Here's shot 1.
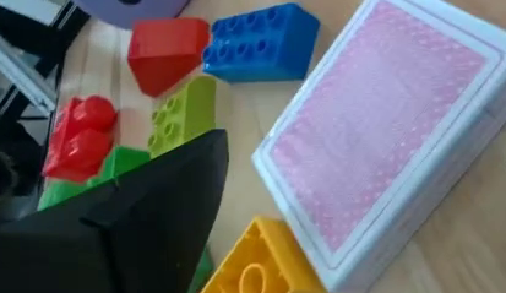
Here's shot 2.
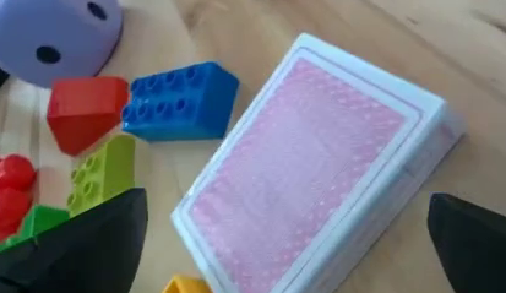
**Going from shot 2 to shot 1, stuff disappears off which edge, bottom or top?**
top

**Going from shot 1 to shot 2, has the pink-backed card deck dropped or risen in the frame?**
dropped

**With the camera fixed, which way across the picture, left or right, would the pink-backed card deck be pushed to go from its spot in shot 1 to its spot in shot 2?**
left

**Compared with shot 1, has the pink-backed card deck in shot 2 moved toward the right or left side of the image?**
left

